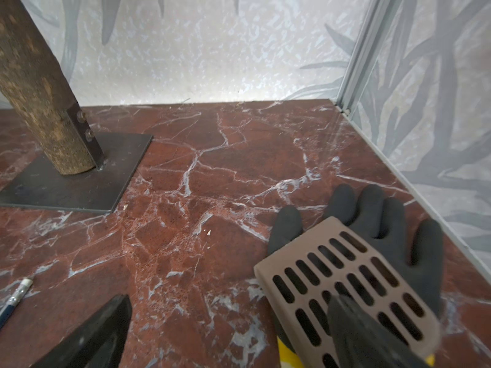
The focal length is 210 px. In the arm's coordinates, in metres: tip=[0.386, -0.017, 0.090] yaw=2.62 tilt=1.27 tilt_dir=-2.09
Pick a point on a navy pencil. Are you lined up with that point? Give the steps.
Navy pencil: pixel (24, 289)
Going straight down, the gripper lands at: (231, 346)
Gap right in the image ≈ -0.177 m
Gap up in the image ≈ 0.035 m
Image right, in the arm's axes = (cos(yaw), sin(yaw)) = (cos(2.62), sin(2.62)) = (-0.867, 0.498)
Image up, in the arm's axes = (-sin(yaw), cos(yaw)) = (-0.498, -0.867)
Move = gap right * image right + gap up * image up = -0.177 * (-0.867, 0.498) + 0.035 * (-0.498, -0.867) = (0.136, -0.118) m
Target = tip + move = (0.386, -0.017) + (0.136, -0.118) = (0.522, -0.135) m
Length of the move = sqrt(0.136^2 + (-0.118)^2) = 0.180 m
Lined up (within 0.02 m)? 0.180 >= 0.02, so no
